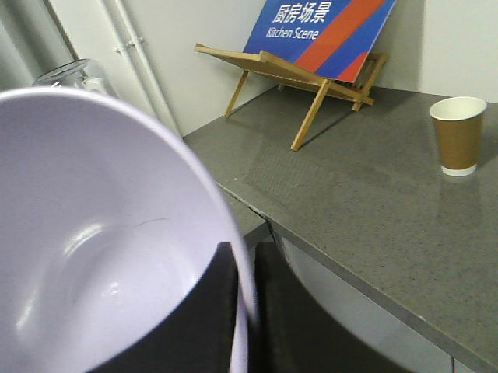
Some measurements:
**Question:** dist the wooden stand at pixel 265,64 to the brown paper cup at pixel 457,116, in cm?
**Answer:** 42.3

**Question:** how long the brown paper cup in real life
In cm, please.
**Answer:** 14.7

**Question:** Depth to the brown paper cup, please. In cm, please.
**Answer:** 73.9

